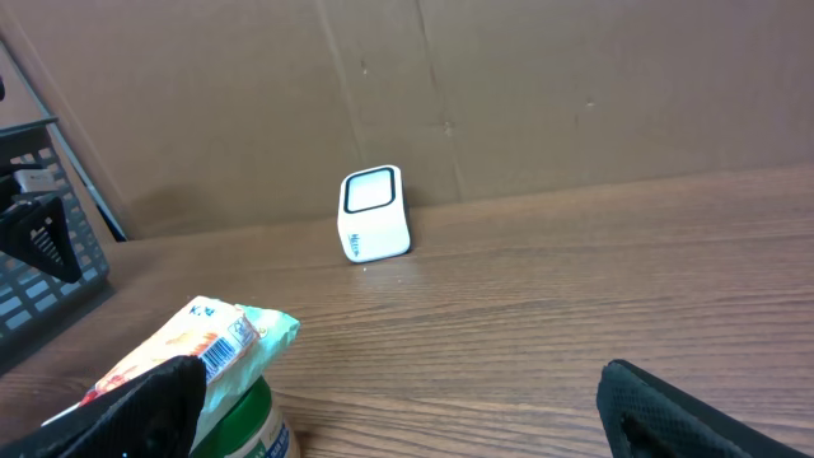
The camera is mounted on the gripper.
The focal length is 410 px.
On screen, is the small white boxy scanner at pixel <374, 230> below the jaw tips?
No.

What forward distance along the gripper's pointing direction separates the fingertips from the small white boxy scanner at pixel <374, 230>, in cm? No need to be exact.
Around 41 cm to go.

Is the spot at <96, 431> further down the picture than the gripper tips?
Yes.

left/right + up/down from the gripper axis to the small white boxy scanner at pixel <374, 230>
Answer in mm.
Move 40 mm to the left and 154 mm down.

